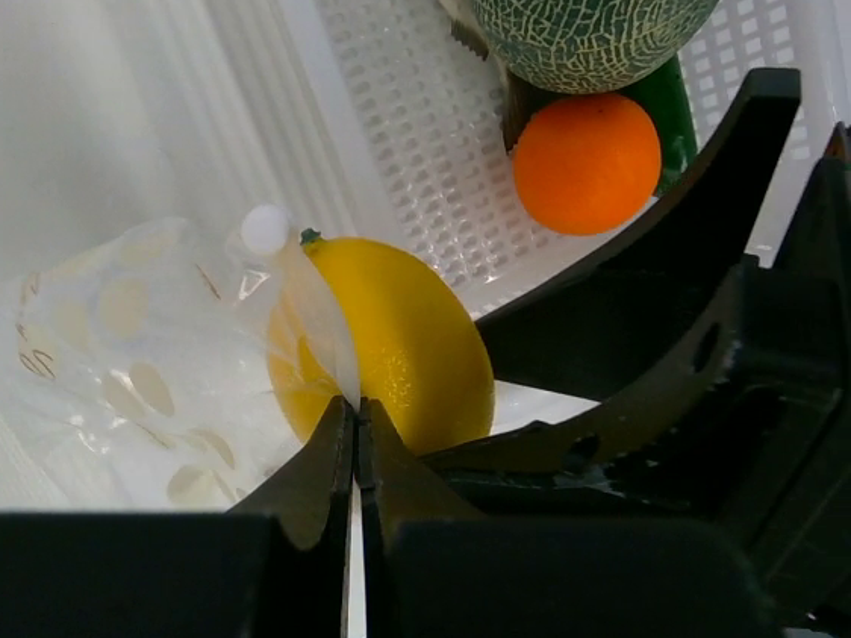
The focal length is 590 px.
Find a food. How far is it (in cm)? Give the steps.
Position in the image: (586, 162)
Opposite edges: (513, 169), (660, 160)
Size in the image = √((660 − 513)² + (169 − 160)²) = 147 px
Real size ≈ 7.4 cm
Depth = focal length × real size / size in the image = 590 × 7.4 / 147 = 29.7 cm
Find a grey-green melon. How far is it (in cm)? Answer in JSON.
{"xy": [573, 28], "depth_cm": 24.6}
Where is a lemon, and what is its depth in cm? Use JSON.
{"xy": [421, 353], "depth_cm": 16.0}
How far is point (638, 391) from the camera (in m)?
0.100
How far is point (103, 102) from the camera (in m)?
0.294
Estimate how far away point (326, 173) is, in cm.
33.1
